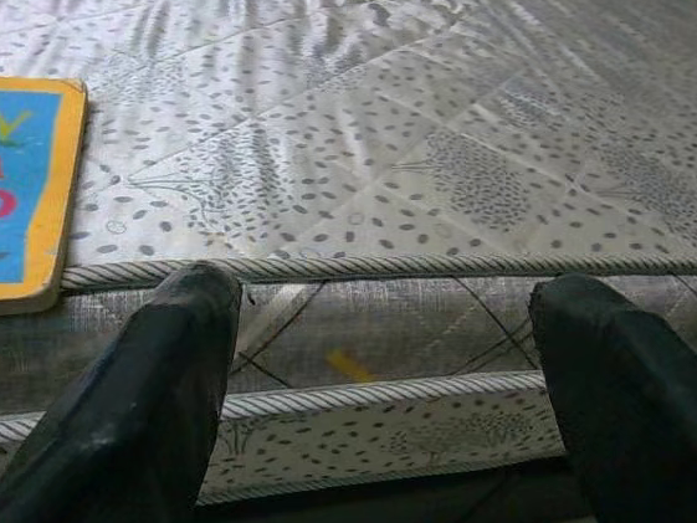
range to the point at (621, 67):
532 millimeters
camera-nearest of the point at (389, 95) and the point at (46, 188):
the point at (46, 188)
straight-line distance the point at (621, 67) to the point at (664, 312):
345 millimeters
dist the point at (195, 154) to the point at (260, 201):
57 millimeters
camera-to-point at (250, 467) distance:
307 millimeters
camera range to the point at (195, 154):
300 millimeters
